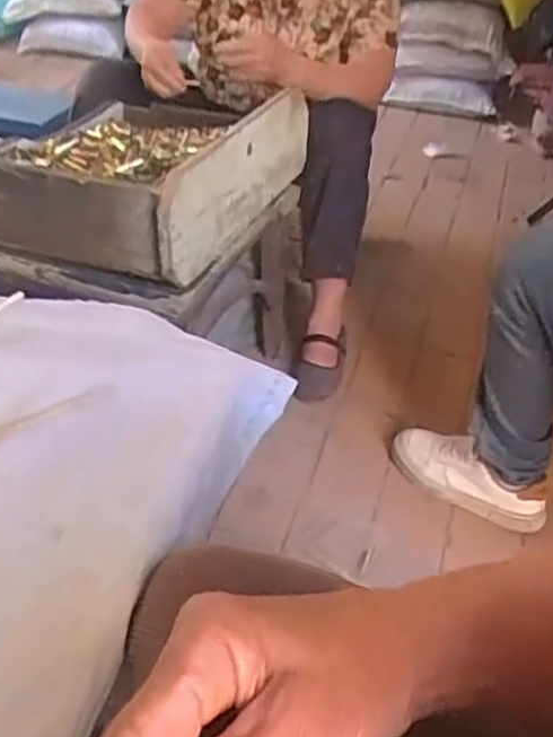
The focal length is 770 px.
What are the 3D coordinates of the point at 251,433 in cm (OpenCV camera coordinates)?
(-1.9, 4.9, 56.9)

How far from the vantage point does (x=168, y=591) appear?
1.363 ft

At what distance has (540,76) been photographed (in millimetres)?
2533

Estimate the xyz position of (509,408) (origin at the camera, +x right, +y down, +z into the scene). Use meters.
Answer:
(0.333, 0.057, 1.103)

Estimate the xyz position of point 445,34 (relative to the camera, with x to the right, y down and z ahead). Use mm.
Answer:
(559, -1107, 2615)

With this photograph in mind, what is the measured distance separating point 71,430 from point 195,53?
3.985ft

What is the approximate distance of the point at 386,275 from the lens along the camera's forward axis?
1748 millimetres

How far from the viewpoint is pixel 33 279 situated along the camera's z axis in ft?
3.302

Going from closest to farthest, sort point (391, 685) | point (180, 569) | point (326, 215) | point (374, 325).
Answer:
point (391, 685) → point (180, 569) → point (326, 215) → point (374, 325)

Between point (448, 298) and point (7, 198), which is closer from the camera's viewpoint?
point (7, 198)

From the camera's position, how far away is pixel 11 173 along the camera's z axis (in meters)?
0.935

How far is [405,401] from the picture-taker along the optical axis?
1.746 m

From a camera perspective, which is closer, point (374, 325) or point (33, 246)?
point (33, 246)

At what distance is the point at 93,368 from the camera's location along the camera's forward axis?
57.3cm

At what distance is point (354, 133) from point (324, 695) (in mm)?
1282

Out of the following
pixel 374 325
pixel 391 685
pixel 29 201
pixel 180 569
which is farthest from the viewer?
pixel 374 325

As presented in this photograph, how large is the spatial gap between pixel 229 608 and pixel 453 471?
1064 millimetres

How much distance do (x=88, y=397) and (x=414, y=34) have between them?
2426mm

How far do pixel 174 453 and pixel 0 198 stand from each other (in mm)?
588

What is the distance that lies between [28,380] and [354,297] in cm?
115.7

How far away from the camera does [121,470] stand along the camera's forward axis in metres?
0.495

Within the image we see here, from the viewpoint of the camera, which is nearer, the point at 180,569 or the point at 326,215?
the point at 180,569

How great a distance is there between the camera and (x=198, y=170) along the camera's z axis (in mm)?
928
